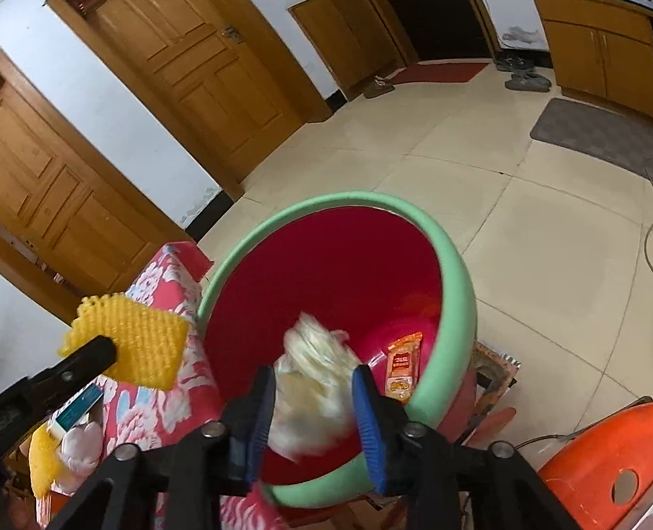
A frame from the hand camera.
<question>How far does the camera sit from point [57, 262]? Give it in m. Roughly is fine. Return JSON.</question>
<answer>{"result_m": 1.47}</answer>
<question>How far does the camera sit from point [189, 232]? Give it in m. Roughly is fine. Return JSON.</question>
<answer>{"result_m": 1.74}</answer>
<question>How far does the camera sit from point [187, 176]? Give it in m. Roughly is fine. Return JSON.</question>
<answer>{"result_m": 1.63}</answer>
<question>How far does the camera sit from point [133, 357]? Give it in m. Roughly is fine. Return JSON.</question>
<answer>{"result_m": 0.14}</answer>
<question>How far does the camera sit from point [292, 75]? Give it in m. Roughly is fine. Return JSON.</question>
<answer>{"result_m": 1.81}</answer>
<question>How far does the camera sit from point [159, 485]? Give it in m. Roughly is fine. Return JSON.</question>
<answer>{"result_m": 0.05}</answer>
